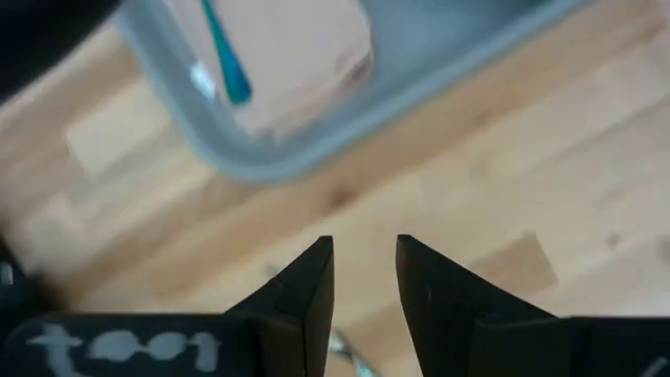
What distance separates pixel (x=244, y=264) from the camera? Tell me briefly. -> The camera is 29.2 centimetres from pixel (x=244, y=264).
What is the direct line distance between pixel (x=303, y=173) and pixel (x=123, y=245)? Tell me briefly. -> approx 18.2 centimetres
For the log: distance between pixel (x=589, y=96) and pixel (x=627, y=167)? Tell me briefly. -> Roughly 6.1 centimetres.
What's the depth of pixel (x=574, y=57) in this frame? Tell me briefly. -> The camera is 24.7 centimetres from pixel (x=574, y=57).
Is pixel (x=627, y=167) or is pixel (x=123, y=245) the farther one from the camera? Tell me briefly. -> Pixel (x=123, y=245) is the farther one.
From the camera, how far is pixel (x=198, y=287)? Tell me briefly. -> The depth is 29.9 centimetres.
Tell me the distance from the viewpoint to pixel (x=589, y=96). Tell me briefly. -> It's 24.9 centimetres away.
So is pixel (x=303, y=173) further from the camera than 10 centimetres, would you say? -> Yes.
